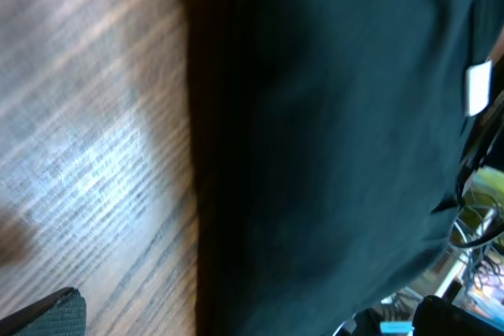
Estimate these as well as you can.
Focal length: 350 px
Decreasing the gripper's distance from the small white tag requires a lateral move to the right.
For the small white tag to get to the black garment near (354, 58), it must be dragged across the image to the left.
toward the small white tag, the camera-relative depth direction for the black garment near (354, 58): farther
